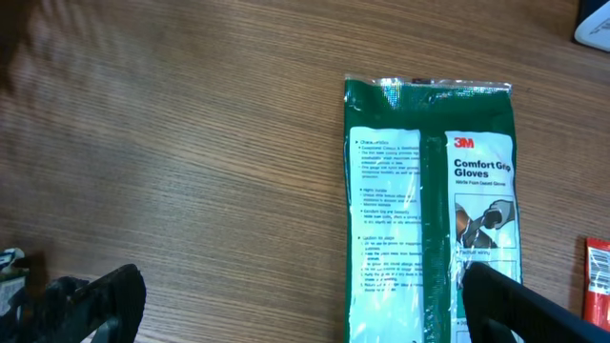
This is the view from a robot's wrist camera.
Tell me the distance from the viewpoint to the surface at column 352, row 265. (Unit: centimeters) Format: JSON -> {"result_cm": 21.6}
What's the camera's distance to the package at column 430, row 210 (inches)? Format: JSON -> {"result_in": 8.7}
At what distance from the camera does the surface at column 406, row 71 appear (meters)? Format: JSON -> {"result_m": 0.250}
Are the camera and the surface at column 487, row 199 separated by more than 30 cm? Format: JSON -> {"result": false}
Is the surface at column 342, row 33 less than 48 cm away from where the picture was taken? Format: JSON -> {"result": true}
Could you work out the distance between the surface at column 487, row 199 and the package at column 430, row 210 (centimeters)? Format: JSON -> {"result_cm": 4.5}
